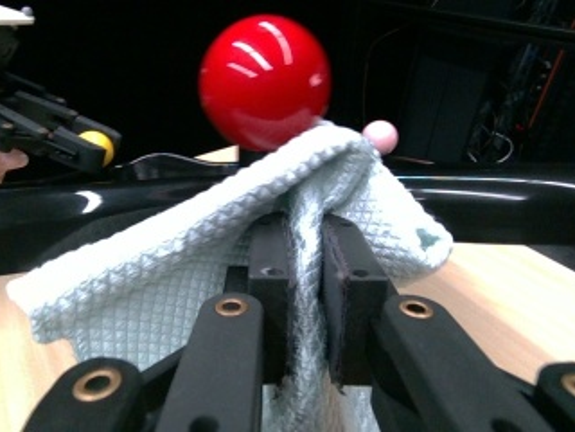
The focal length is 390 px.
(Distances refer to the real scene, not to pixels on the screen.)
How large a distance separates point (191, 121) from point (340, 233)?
1.08 m

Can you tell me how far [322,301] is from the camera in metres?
0.09

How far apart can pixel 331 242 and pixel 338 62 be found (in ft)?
4.50

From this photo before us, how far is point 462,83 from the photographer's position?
1.20 meters

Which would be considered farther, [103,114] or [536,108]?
[536,108]

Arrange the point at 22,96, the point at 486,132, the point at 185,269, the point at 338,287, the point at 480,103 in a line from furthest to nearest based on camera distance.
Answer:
the point at 486,132, the point at 480,103, the point at 22,96, the point at 185,269, the point at 338,287

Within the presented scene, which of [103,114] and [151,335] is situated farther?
[103,114]

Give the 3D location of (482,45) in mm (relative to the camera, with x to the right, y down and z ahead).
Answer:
(541, -474, 1119)

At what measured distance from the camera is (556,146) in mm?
1530

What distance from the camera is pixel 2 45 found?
281 millimetres

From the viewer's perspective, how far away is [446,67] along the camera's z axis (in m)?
1.21

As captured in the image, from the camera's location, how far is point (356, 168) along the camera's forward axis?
11.2cm

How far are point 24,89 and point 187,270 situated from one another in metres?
0.31

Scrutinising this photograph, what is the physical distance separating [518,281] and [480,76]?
94.6 cm

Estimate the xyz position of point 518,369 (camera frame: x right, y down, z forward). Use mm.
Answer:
(182, 122, 320)

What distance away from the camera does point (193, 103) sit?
107.6cm

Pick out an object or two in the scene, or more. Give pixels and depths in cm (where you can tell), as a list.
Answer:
- pale waffle-weave cloth [196, 278]: 10.7 cm
- red ball knob [265, 81]

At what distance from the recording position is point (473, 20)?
1.03 metres
